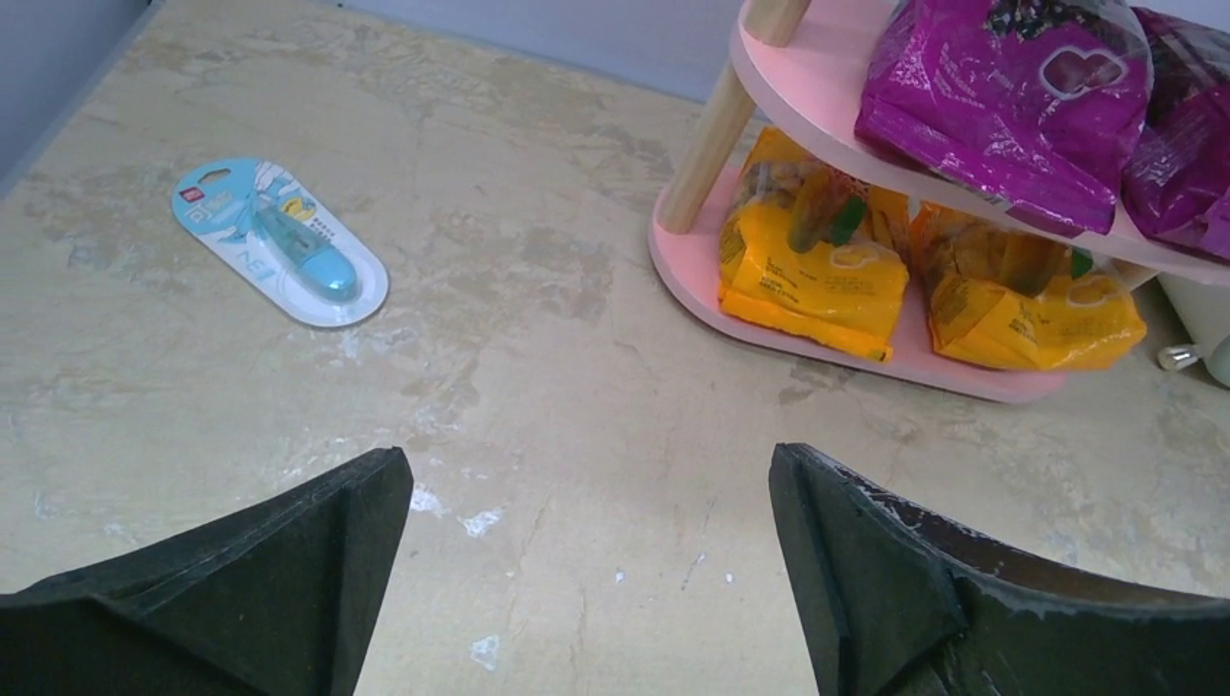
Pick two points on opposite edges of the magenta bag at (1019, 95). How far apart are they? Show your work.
Real size ≈ 12.9 cm
Edge pixels: (874, 50), (1139, 132)
Size in pixels = sqrt((1139 - 874)^2 + (132 - 50)^2) = 277 px
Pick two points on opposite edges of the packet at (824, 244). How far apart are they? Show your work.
Real size ≈ 13.4 cm
Edge pixels: (730, 215), (907, 271)
Size in pixels = sqrt((907 - 730)^2 + (271 - 215)^2) = 186 px
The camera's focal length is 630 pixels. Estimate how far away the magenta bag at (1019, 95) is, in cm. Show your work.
Distance = focal length * real size / size in pixels = 630 * 12.9 / 277 = 29.3 cm
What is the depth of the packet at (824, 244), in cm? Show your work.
Distance = focal length * real size / size in pixels = 630 * 13.4 / 186 = 45.4 cm
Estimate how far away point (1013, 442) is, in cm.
51.0
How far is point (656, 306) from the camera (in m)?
0.483
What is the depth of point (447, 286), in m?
0.442
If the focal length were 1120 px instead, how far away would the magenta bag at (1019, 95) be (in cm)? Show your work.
Distance = focal length * real size / size in pixels = 1120 * 12.9 / 277 = 52.2 cm
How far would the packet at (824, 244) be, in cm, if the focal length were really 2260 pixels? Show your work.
Distance = focal length * real size / size in pixels = 2260 * 13.4 / 186 = 162.8 cm
